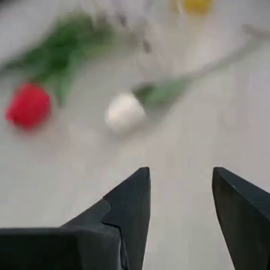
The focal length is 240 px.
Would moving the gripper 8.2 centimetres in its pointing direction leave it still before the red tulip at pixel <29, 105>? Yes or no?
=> yes
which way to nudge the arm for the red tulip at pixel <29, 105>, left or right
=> left
